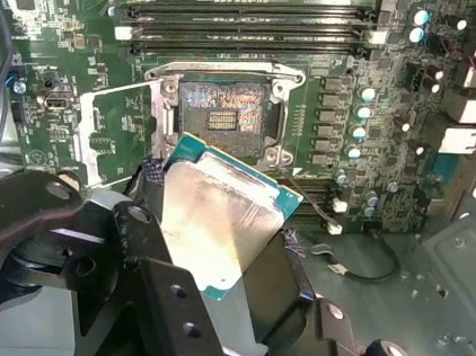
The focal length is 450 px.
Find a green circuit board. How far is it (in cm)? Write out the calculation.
Pixel: (270, 67)
Edges: (12, 104), (439, 104)
Size in pixels = 439 - 12 = 427 px
True size ≈ 28.2 cm
Distance = focal length * true size / size in pixels = 450 * 28.2 / 427 = 29.7 cm
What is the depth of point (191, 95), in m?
0.29
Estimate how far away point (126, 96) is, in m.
0.29
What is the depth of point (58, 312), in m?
0.28
